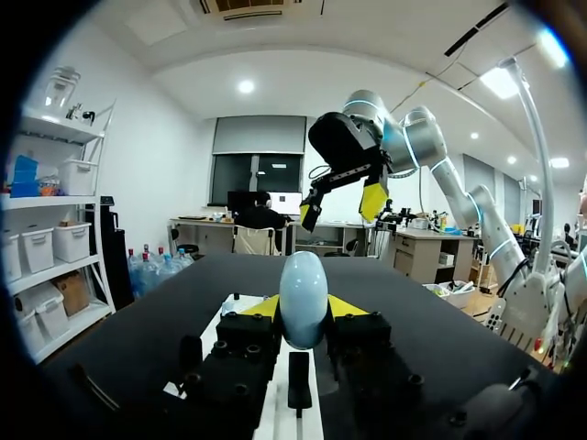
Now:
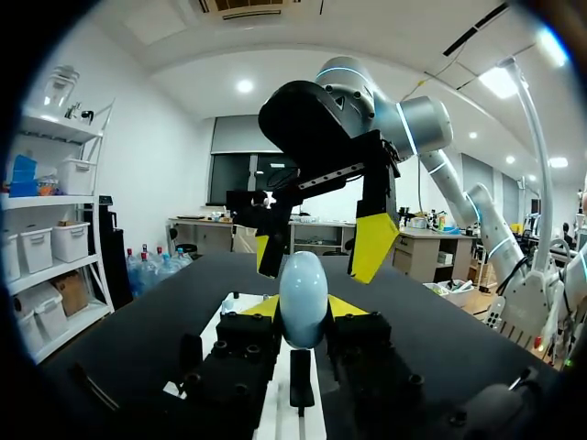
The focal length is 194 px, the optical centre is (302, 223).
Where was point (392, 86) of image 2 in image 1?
[392, 87]
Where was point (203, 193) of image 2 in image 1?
[204, 194]
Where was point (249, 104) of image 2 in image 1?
[251, 104]
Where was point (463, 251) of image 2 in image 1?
[464, 252]
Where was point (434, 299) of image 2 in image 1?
[434, 300]
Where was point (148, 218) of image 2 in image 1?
[149, 218]
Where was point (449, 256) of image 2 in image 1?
[451, 257]
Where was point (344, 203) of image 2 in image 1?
[345, 204]
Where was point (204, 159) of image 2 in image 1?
[205, 160]
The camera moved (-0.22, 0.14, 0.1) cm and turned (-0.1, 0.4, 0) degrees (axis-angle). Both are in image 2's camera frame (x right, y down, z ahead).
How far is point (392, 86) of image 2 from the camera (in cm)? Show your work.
In image 1: (392, 87)
Lens distortion: too large to triangulate
Estimated depth ~ 170.9 cm
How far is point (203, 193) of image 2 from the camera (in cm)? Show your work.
In image 1: (204, 194)
Lens distortion: too large to triangulate
Estimated depth ~ 287.7 cm
